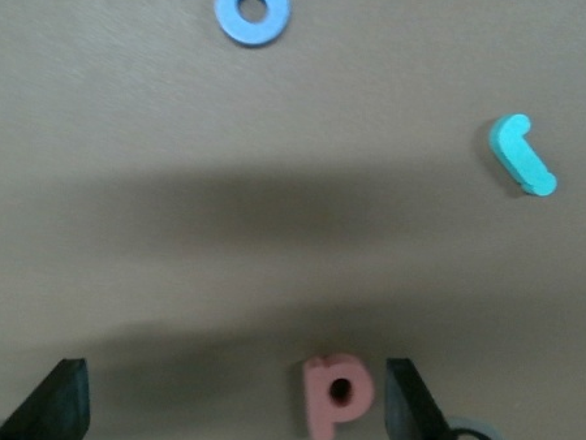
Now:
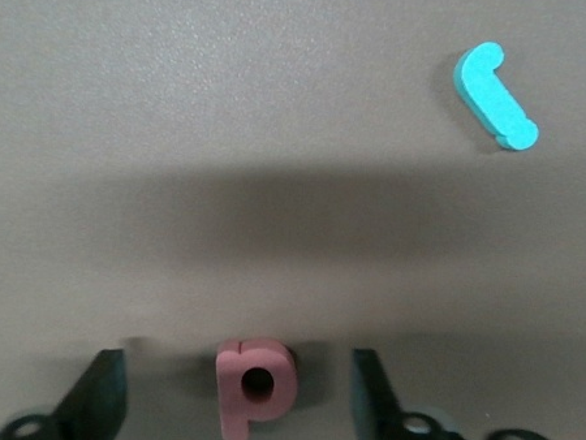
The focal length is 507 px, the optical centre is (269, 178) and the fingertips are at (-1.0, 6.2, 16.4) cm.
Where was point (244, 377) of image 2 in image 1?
[330, 387]
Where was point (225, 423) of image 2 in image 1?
[314, 425]
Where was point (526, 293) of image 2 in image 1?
[544, 306]
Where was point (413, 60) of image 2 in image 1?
[457, 126]
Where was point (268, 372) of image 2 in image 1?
[349, 382]
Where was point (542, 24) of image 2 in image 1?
[561, 99]
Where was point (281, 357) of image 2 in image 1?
[360, 369]
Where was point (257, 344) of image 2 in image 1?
[340, 359]
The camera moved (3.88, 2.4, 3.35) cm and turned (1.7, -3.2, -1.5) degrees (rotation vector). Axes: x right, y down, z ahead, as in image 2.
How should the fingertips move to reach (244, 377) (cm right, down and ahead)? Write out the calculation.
Same point in image 1: (330, 387)
Lens distortion: small
Without the rotation = (330, 387) rotated by (-1.7, 3.2, 1.5) degrees = (354, 409)
Shift in x = 354 - 244 = 110 px
Pixels from centre = 354 - 269 = 85 px
Depth = (focal length × move right - pixels from centre × move ahead) / shift = (507 × 3.88 - 85 × 3.35) / 110 = (1967.16 - 284.75) / 110 = 1682.41 / 110 = 15.3 cm
Right of the camera = (x - centre x) × depth / focal length = (244 - 269) × 15.3 / 507 = -0.8 cm
Down from the camera = (y - centre y) × depth / focal length = (377 - 178) × 15.3 / 507 = 6.0 cm
From the fingertips = (right, down, depth) - fingertips = (-0.8, 6.0, 15.3) - (-1.0, 6.2, 16.4) = (0.2, -0.2, -1.1) cm
Between the fingers? yes
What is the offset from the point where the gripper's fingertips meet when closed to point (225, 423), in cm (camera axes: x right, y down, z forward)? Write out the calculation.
Same point in image 1: (314, 425)
Lens distortion: small
Without the rotation = (314, 425) rotated by (-1.7, 3.2, 1.5) degrees = (337, 447)
Shift in x = 337 - 225 = 112 px
Pixels from centre = 337 - 269 = 68 px
Depth = (focal length × move right - pixels from centre × move ahead) / shift = (507 × 3.88 - 68 × 3.35) / 112 = (1967.16 - 227.8) / 112 = 1739.36 / 112 = 15.5 cm
Right of the camera = (x - centre x) × depth / focal length = (225 - 269) × 15.5 / 507 = -1.3 cm
Down from the camera = (y - centre y) × depth / focal length = (423 - 178) × 15.5 / 507 = 7.5 cm
From the fingertips = (right, down, depth) - fingertips = (-1.3, 7.5, 15.5) - (-1.0, 6.2, 16.4) = (-0.3, 1.3, -0.9) cm
Between the fingers? maybe
